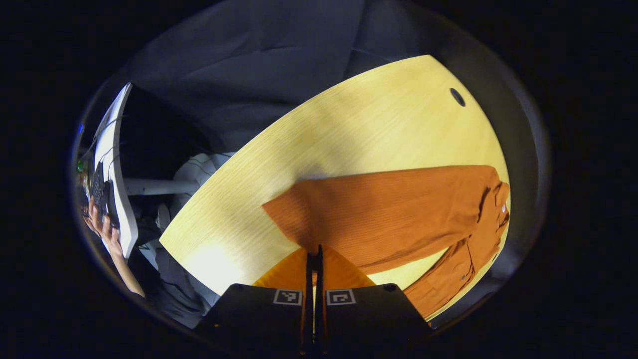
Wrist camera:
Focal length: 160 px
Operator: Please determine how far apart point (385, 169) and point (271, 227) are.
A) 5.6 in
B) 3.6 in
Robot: A) 5.6 in
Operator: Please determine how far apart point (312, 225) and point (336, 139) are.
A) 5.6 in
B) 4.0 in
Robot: B) 4.0 in
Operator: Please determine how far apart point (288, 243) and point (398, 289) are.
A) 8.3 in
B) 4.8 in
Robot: B) 4.8 in
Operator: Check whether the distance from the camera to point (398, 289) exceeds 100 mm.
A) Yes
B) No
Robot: B) No
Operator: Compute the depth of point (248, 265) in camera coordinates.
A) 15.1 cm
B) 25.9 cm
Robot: A) 15.1 cm
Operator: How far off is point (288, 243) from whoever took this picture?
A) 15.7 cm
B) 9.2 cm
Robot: A) 15.7 cm
